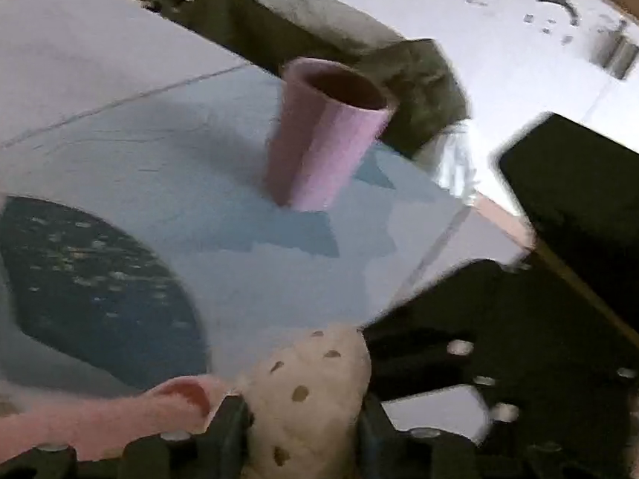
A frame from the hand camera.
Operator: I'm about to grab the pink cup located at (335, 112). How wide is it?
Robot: 7.1 centimetres
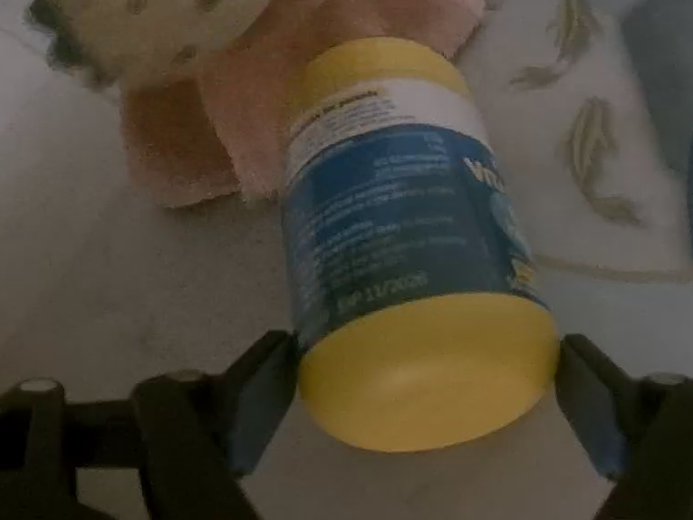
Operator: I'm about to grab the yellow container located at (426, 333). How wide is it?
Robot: 5.1 centimetres
